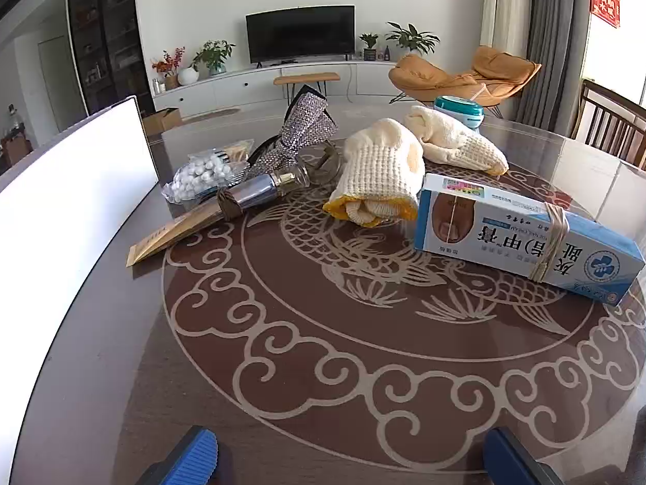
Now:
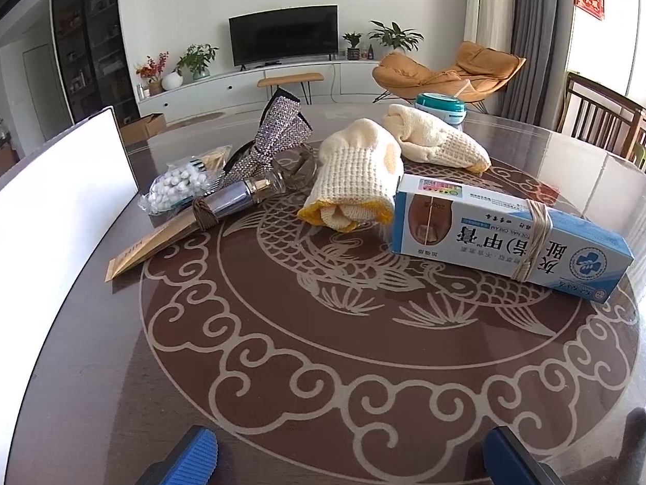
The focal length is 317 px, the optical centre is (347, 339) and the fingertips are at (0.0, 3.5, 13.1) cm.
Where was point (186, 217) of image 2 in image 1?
[210, 206]
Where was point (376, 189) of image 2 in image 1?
[401, 187]
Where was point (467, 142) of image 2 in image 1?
[486, 145]
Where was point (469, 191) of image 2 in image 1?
[490, 192]
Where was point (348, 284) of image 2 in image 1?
[372, 277]
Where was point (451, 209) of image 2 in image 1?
[473, 208]
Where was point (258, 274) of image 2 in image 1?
[283, 264]
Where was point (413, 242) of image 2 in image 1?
[435, 239]
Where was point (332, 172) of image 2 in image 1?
[358, 169]
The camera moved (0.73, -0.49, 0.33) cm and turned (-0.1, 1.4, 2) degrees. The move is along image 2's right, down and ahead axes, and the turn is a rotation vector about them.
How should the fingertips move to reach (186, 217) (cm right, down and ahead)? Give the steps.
In image 1: (210, 206)
Lens distortion: too large to triangulate
Depth ≈ 17.6 cm
Right of the camera ≈ -10.5 cm
Down from the camera ≈ -7.9 cm
Offset = (right, down, depth) - fingertips = (-10.5, -7.9, 17.6) - (0.0, 3.5, 13.1) = (-10.5, -11.4, 4.5) cm
Between the fingers? no
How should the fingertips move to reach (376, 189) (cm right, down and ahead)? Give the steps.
In image 1: (401, 187)
Lens distortion: too large to triangulate
Depth ≈ 16.2 cm
Right of the camera ≈ 1.6 cm
Down from the camera ≈ -8.3 cm
Offset = (right, down, depth) - fingertips = (1.6, -8.3, 16.2) - (0.0, 3.5, 13.1) = (1.6, -11.8, 3.1) cm
Between the fingers? no
